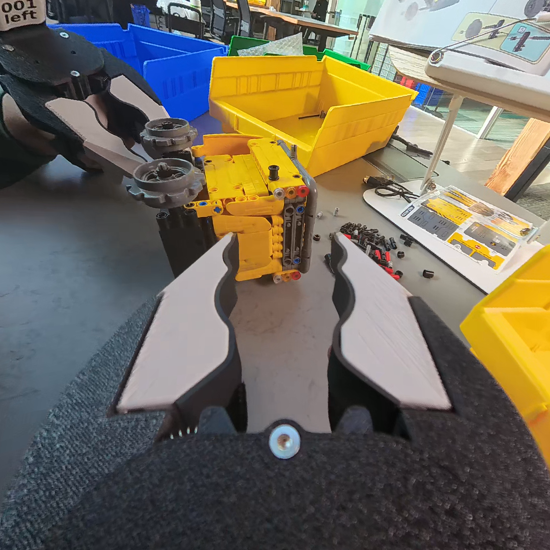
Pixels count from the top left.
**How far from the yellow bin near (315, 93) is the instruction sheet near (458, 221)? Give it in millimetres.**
roughly 425 mm

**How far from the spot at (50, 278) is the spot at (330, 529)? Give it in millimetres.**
roughly 257 mm

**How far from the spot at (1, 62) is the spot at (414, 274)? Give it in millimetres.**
roughly 382 mm

